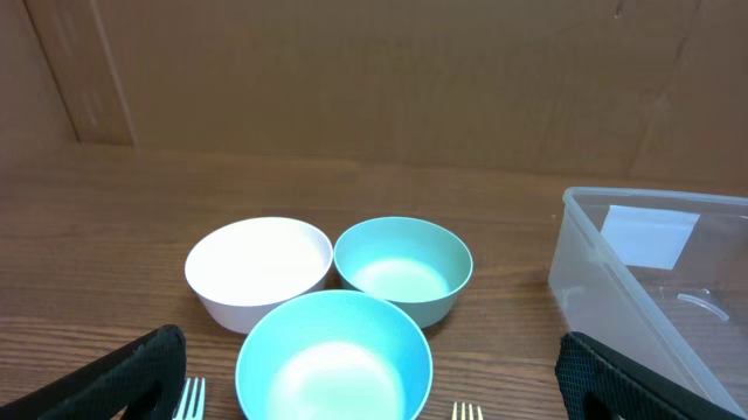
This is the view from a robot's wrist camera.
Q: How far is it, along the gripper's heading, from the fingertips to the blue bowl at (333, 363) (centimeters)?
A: 13.0
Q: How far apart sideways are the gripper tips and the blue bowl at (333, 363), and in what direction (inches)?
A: 1.2 left
